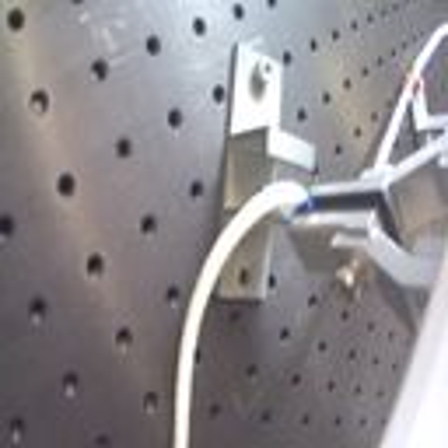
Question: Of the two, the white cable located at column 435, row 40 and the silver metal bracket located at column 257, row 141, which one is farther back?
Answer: white cable

